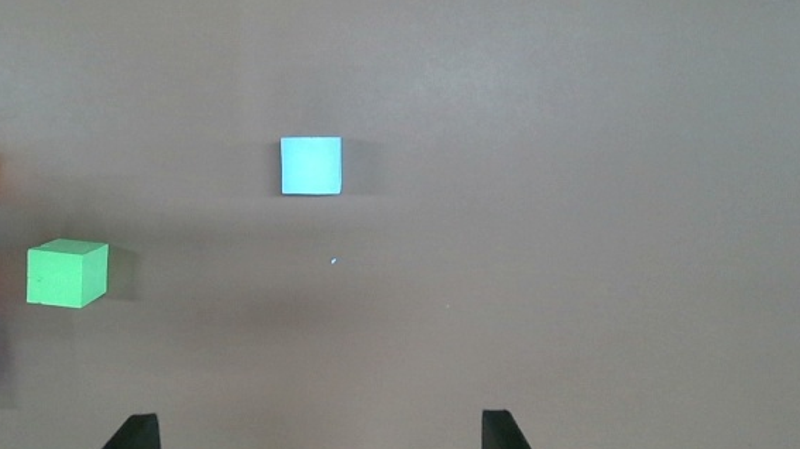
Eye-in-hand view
<question>Say whether the blue block at x=312, y=160 is left of the gripper.
1: No 2: Yes</question>
<answer>2</answer>
<question>What forward distance along the gripper's axis separates the fingertips from the blue block at x=312, y=160?
1: 318.6 centimeters 2: 41.5 centimeters 3: 161.5 centimeters 4: 81.9 centimeters</question>
<answer>2</answer>
<question>Up or down in my own frame, to aim at the blue block at x=312, y=160?
1: down 2: up</question>
<answer>2</answer>
